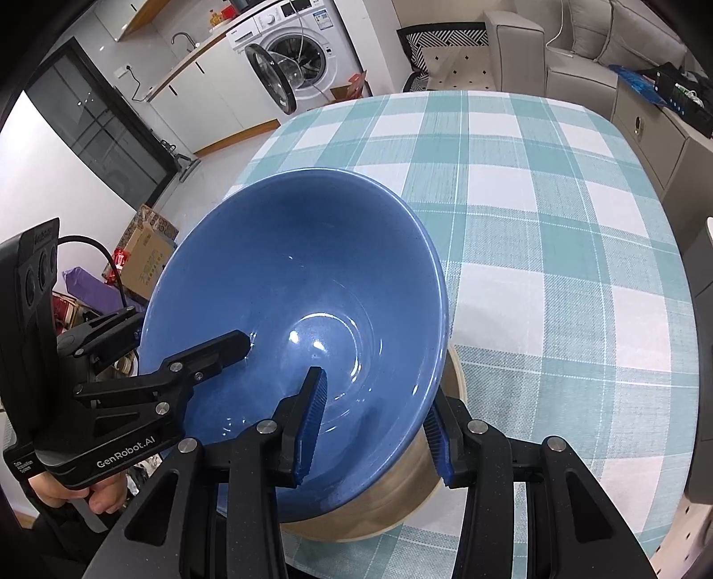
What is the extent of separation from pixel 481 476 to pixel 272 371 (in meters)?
0.154

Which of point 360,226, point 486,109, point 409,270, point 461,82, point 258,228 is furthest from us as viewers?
point 461,82

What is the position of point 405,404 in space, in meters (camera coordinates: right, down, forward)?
(0.011, 0.030, 0.081)

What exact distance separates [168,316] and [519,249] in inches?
11.19

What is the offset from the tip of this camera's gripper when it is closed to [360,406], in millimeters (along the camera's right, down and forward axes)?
(-6, 16, 11)

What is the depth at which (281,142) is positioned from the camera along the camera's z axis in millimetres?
447

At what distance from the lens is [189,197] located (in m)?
1.577

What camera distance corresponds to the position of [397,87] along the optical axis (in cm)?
107.4

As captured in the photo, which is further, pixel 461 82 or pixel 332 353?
pixel 461 82

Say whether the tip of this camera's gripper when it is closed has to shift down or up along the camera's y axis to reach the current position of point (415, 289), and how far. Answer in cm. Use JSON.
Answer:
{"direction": "up", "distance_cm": 4.4}

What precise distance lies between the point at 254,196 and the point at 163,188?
2560 mm

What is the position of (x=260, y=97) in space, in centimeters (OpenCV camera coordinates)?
(-70.1, -136.4, 126.7)

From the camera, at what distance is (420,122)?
346 millimetres

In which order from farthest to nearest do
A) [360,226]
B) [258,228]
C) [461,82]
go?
[461,82], [258,228], [360,226]

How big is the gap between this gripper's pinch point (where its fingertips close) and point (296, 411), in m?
0.049

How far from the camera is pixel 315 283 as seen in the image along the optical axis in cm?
17.4

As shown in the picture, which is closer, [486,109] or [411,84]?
[486,109]

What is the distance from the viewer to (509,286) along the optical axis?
0.691 ft

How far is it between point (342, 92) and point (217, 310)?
142.5 centimetres

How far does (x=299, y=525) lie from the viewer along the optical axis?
142 mm

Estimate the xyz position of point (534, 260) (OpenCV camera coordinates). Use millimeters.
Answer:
(149, -43, 211)

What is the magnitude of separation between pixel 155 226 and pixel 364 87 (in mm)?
1415

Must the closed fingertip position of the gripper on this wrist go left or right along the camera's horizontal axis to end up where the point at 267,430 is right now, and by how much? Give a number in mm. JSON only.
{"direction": "left", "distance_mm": 34}

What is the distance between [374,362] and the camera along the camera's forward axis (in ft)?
0.476

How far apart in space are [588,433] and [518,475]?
0.496 ft

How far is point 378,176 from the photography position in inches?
12.32
